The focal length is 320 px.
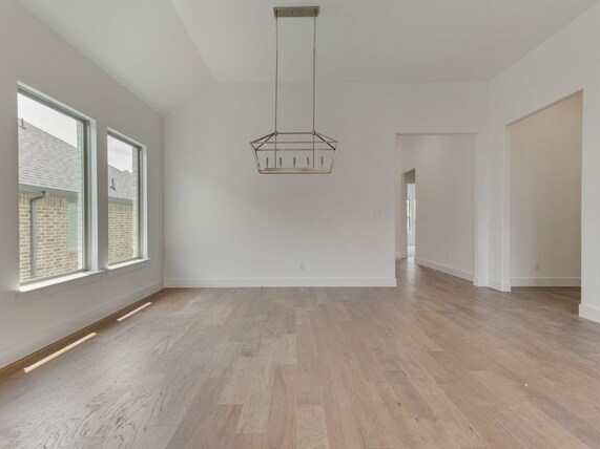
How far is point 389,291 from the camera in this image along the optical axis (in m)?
4.64

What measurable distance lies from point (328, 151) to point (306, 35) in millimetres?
1748

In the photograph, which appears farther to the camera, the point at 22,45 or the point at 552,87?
the point at 552,87

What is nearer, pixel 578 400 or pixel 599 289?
pixel 578 400

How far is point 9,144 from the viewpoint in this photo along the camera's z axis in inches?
89.0

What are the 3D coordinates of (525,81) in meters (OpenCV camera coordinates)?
(2.96, -1.88, 4.14)

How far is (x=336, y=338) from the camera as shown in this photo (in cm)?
273

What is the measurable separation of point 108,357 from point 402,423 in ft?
6.85

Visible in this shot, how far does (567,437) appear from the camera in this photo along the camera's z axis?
1.44 m

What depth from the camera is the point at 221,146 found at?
493 cm

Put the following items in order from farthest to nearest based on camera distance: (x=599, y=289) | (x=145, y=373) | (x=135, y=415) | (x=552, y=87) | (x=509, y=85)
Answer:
(x=509, y=85), (x=552, y=87), (x=599, y=289), (x=145, y=373), (x=135, y=415)

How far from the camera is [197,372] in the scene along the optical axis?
2.10m

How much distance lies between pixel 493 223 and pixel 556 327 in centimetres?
208

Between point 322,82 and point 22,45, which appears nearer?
point 22,45

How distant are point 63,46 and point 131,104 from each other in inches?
47.7

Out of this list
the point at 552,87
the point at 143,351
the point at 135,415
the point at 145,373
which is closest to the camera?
the point at 135,415

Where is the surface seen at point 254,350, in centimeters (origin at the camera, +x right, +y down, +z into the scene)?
(-35, 98, 246)

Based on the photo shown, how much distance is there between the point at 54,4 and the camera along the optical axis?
96.4 inches

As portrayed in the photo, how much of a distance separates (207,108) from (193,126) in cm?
35

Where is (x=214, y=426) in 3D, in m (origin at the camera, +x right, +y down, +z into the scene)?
(-0.41, 0.97, 1.53)

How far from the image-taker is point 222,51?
4032 millimetres

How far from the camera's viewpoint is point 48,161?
2.75 metres

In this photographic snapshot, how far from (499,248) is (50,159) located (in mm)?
5500
